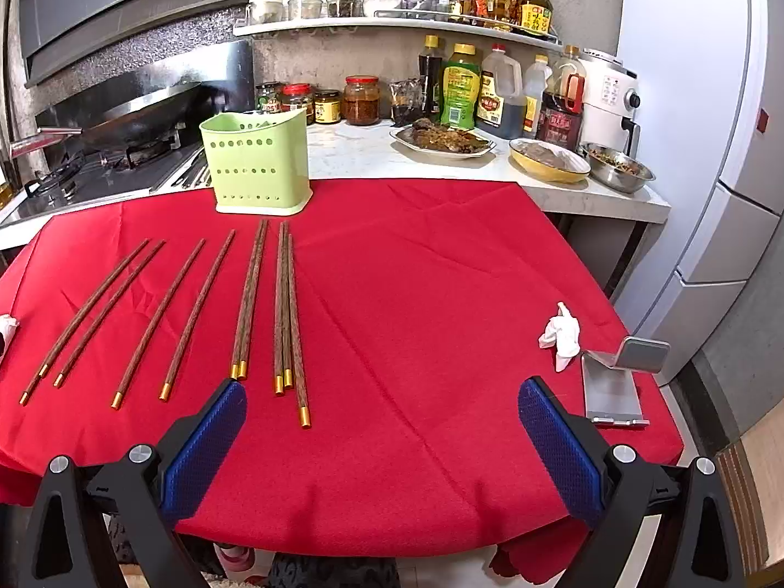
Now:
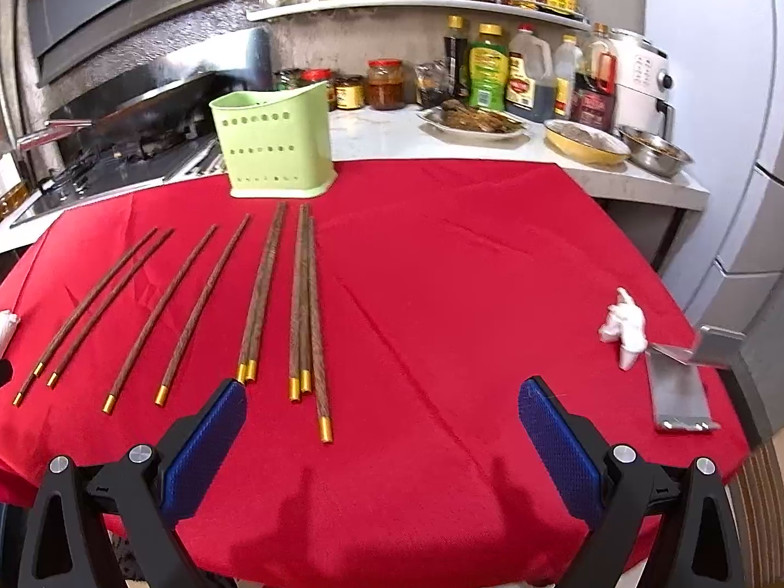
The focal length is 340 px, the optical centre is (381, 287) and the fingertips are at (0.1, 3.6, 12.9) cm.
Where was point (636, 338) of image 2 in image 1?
[570, 345]
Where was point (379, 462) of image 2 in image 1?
[349, 444]
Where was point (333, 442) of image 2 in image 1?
[311, 427]
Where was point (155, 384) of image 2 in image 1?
[158, 383]
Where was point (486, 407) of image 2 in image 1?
[440, 403]
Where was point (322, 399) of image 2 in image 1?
[301, 392]
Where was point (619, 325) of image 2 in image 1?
[555, 335]
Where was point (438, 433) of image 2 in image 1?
[398, 422]
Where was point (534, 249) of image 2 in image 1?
[491, 267]
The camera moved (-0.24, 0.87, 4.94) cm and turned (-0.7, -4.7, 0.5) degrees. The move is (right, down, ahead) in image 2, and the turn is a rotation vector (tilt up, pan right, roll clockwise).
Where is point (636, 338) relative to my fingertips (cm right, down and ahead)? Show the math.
Match in image 1: (570, 345)
Lens distortion: too large to triangulate
Depth: about 20.1 cm
Right of the camera: about 19.3 cm
Down from the camera: about 3.8 cm
From the fingertips = (right, down, depth) - fingertips = (19.3, 3.8, 20.1) - (0.1, 3.6, 12.9) = (19.2, 0.2, 7.2) cm
Is that point where the fingertips would close? no
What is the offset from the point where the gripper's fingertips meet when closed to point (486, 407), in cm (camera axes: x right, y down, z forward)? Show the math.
Match in image 1: (440, 403)
Lens distortion: too large to triangulate
Depth: about 19.9 cm
Right of the camera: about 6.6 cm
Down from the camera: about 7.6 cm
From the fingertips = (right, down, depth) - fingertips = (6.6, 7.6, 19.9) - (0.1, 3.6, 12.9) = (6.5, 4.0, 7.0) cm
Is that point where the fingertips would close? no
